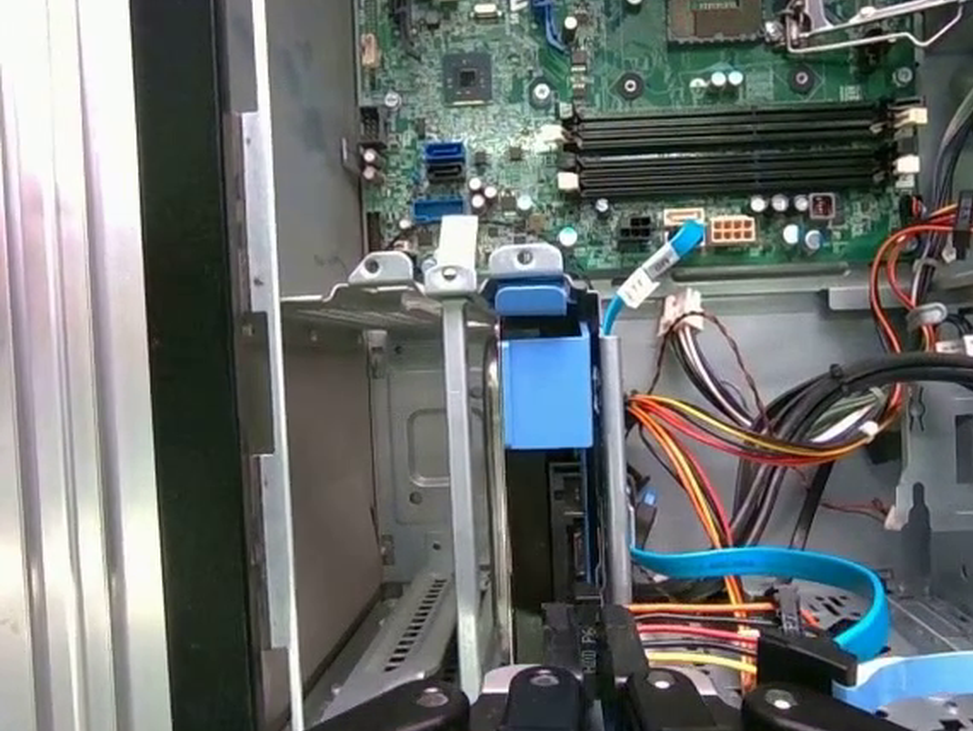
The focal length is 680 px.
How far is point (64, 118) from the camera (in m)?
0.321
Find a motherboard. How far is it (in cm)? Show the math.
Pixel: (589, 103)
Edges: (361, 114), (905, 114)
Size in the image = 905 - 361 = 544 px
True size ≈ 23.0 cm
Depth = focal length × true size / size in the image = 680 × 23.0 / 544 = 28.8 cm
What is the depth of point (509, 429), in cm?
15.9
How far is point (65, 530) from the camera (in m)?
0.326
